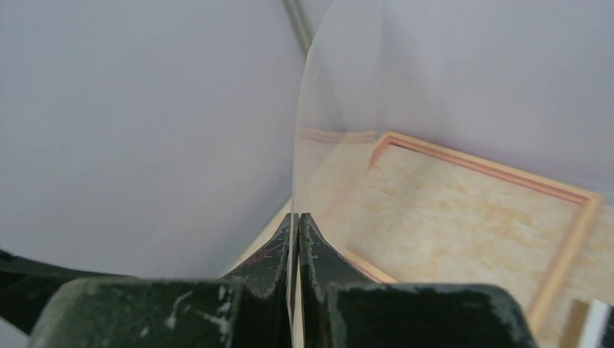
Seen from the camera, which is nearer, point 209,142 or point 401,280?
point 401,280

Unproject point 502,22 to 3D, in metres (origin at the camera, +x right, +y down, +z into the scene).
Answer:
(0.288, -0.226, 0.456)

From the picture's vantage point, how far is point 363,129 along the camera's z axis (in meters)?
0.837

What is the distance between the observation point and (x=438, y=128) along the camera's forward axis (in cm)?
69.1

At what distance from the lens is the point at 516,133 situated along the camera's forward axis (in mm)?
574

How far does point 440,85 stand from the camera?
23.86 inches

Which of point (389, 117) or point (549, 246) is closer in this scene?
point (549, 246)

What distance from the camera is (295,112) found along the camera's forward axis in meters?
0.787

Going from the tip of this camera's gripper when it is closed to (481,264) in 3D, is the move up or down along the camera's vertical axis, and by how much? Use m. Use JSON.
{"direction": "down", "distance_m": 0.133}

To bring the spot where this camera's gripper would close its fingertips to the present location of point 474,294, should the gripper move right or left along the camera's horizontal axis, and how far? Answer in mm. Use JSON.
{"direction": "right", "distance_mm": 22}

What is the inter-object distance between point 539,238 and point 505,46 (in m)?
0.325

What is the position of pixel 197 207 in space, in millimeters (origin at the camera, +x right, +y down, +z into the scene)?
(-234, 67, 667)

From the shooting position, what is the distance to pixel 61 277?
187 mm

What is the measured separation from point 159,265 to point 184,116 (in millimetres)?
313

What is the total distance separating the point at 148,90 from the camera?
0.525 metres

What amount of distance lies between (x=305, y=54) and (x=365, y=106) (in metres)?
0.192

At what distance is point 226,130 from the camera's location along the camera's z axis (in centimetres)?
66.0

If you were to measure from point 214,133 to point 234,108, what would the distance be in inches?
2.63

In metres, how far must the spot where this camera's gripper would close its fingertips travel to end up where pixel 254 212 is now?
0.658

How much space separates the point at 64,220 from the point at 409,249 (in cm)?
59.9

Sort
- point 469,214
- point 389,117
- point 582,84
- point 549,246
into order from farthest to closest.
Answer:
point 389,117, point 469,214, point 549,246, point 582,84

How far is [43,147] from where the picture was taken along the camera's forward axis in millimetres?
447

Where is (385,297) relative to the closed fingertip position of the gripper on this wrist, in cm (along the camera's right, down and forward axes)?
(1.2, -0.8, -11.6)

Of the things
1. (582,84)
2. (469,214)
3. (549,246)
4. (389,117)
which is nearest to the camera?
(582,84)

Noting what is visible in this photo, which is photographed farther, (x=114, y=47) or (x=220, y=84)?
(x=220, y=84)

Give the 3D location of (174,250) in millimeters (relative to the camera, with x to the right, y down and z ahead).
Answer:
(-281, 157, 659)

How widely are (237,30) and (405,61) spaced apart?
33.5 centimetres
